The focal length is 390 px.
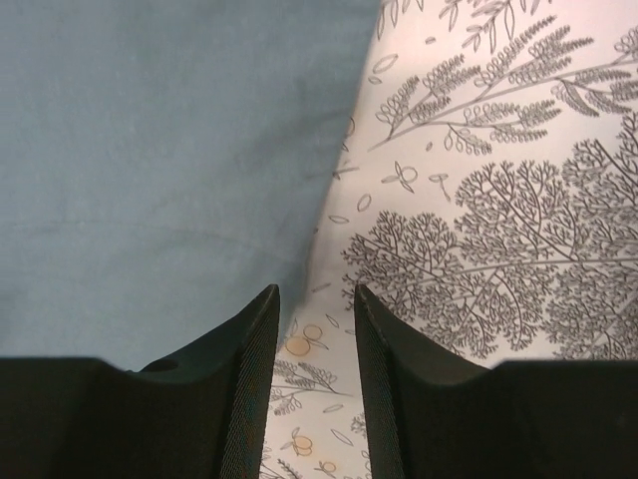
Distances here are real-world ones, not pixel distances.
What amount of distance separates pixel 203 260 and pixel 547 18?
155 millimetres

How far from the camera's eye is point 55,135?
16.5 cm

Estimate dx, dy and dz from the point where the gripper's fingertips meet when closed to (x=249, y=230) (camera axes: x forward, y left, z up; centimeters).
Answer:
(1.6, 2.8, 2.5)

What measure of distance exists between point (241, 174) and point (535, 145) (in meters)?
0.109

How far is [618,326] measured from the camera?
0.153 m

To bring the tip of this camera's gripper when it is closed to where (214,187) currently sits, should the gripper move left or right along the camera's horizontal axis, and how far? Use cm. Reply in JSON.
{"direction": "left", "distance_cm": 4.2}

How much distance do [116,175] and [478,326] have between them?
0.546ft

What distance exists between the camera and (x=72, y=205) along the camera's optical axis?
0.176 metres

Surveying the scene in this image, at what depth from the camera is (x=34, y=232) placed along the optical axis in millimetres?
185

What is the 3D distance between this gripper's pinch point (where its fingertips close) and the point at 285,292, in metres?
0.028

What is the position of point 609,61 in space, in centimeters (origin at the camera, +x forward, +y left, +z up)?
(12.3, -9.2, 5.8)

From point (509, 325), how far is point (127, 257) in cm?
17.1

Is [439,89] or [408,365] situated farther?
[439,89]

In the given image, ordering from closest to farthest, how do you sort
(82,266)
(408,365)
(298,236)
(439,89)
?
(408,365)
(439,89)
(298,236)
(82,266)

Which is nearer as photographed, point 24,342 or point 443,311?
point 443,311

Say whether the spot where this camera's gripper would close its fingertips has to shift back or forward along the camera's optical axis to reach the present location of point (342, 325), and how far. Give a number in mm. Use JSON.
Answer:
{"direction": "forward", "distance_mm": 25}

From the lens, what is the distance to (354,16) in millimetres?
131

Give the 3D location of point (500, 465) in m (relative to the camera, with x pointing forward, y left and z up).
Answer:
(0.036, -0.017, -0.020)

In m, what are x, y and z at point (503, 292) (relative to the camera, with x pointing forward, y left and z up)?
(0.156, -0.074, -0.020)

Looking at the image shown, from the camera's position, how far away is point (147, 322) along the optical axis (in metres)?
0.192

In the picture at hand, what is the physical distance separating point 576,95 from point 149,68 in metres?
0.153

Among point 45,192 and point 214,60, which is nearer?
point 214,60

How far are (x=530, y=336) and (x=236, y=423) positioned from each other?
13.5cm

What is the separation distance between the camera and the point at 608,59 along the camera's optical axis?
12.3 cm

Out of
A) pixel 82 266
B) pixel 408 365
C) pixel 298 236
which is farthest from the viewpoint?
pixel 82 266

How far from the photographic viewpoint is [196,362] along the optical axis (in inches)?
3.00

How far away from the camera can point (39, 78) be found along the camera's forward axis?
0.157 meters
